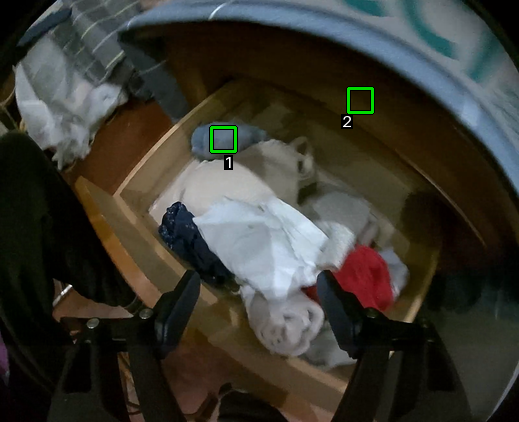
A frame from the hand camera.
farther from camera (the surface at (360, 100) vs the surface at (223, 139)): The surface at (223, 139)
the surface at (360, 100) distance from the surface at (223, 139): 17.9 cm
